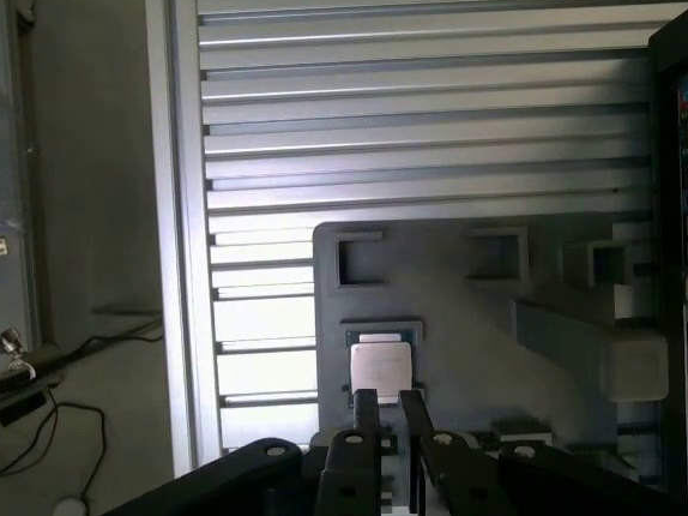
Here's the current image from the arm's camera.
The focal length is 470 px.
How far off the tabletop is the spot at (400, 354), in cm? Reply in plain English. Relative to the tabletop, the height of the spot at (400, 354) is 1.9 cm.
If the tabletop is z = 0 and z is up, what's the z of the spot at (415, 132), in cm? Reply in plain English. The spot at (415, 132) is 0.0 cm above the tabletop.
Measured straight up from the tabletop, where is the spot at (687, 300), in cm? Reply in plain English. Relative to the tabletop, the height of the spot at (687, 300) is 1.7 cm.
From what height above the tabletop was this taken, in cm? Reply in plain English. The camera is 34.0 cm above the tabletop.
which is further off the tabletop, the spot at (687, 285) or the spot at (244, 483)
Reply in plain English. Of the spot at (687, 285) and the spot at (244, 483), the spot at (244, 483) is higher.
